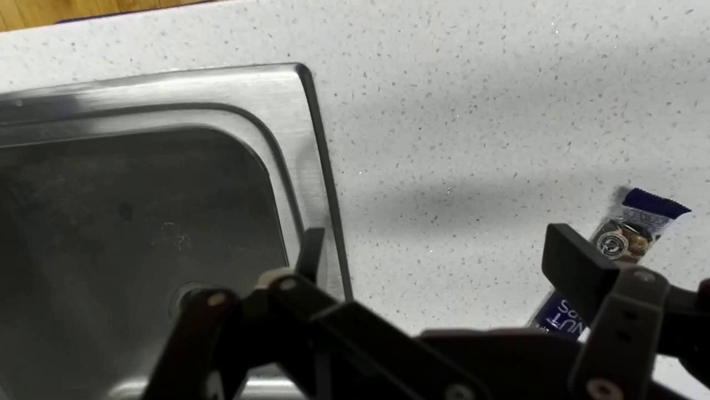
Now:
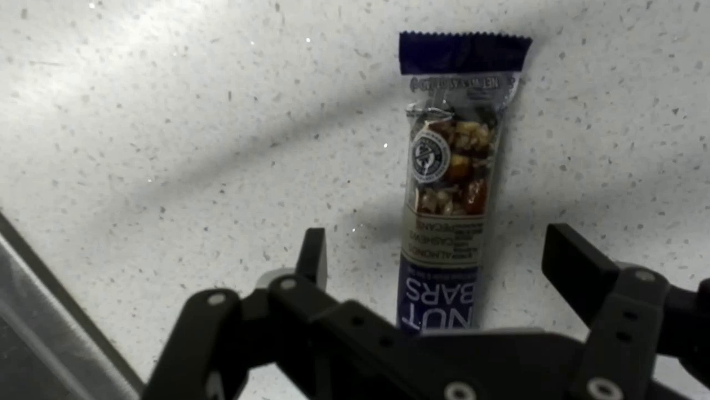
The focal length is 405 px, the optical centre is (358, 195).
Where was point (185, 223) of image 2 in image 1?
[444, 229]
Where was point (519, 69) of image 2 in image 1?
[674, 218]
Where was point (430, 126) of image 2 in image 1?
[623, 233]
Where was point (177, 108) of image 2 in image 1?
[481, 170]
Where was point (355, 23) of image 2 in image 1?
[603, 165]
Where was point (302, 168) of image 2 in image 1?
[530, 223]
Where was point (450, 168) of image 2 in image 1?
[622, 256]
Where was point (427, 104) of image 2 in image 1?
[626, 222]
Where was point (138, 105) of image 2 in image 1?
[461, 161]
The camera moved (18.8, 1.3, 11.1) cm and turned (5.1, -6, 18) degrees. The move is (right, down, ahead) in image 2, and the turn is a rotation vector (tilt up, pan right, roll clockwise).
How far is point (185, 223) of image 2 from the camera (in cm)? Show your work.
Match in image 1: (444, 229)
Lens distortion: small
With the camera's turn undone = (444, 229) rotated by (-5.1, 6, -18) degrees = (502, 230)
Parallax in x = 502 − 185 = 317 px
Pixels from centre = 502 − 358 = 144 px
Depth = (focal length × move right − pixels from centre × move ahead) ÷ parallax = (405 × 18.8 − 144 × 11.1) ÷ 317 = (7614 − 1598.4) ÷ 317 = 6015.6 ÷ 317 = 19.0 cm
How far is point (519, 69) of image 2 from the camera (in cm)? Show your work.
Match in image 1: (674, 218)
Lens distortion: small
With the camera's turn undone = (674, 218) rotated by (-5.1, 6, -18) degrees = (744, 142)
Parallax in x = 744 − 519 = 225 px
Pixels from centre = 744 − 358 = 386 px
Depth = (focal length × move right − pixels from centre × move ahead) ÷ parallax = (405 × 18.8 − 386 × 11.1) ÷ 225 = (7614 − 4284.6) ÷ 225 = 3329.4 ÷ 225 = 14.8 cm
